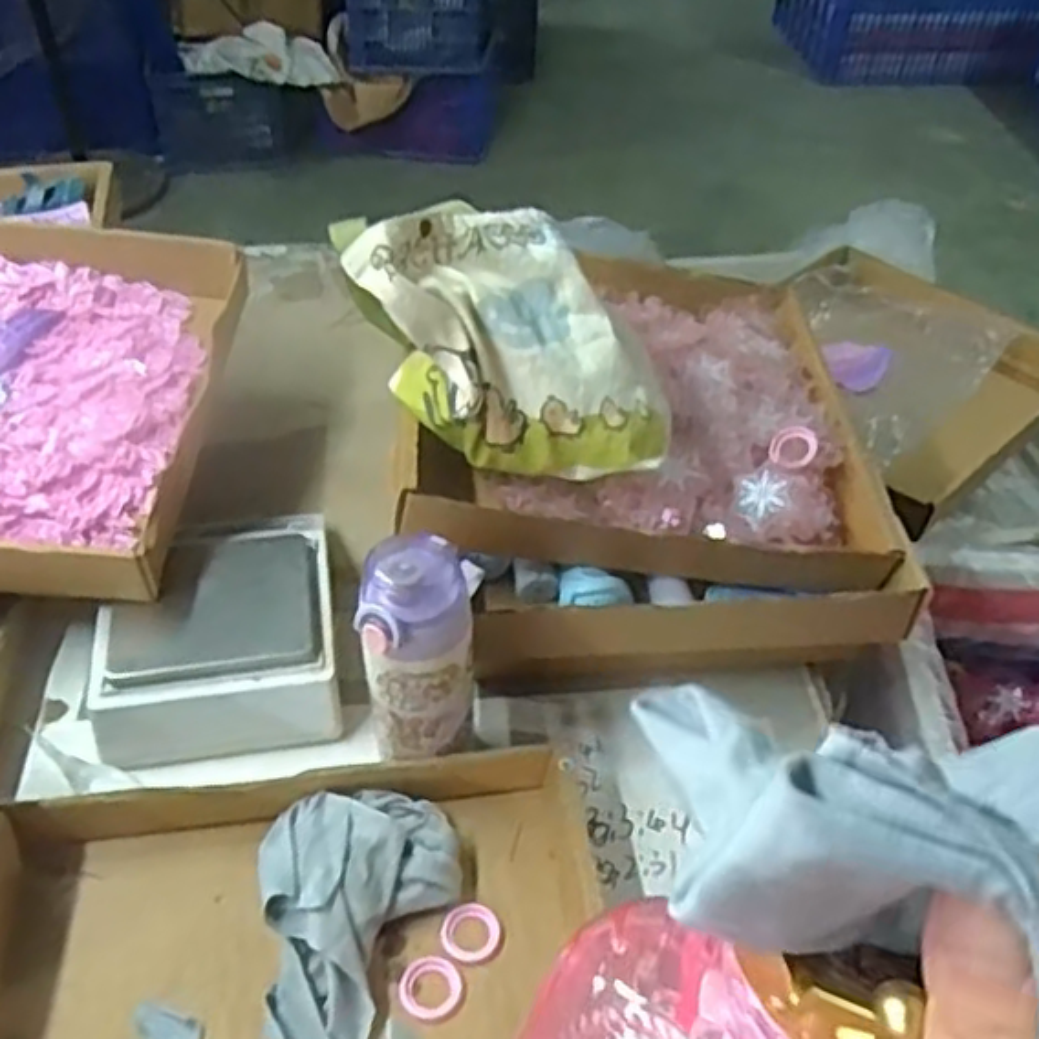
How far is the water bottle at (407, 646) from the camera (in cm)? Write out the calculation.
Endpoints: (411, 534), (415, 759)
Real size ≈ 14.6 cm
Size in pixels = √((415 − 411)² + (759 − 534)²) = 225 px
Focal length ≈ 1040 px
Depth = focal length × real size ÷ size in pixels = 1040 × 14.6 ÷ 225 = 67.5 cm
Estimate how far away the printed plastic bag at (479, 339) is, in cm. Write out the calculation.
Endpoints: (330, 227), (660, 462)
Real size ≈ 28.8 cm
Size in pixels = √((660 − 330)² + (462 − 227)²) = 405 px
Depth = focal length × real size ÷ size in pixels = 1040 × 28.8 ÷ 405 = 74.0 cm
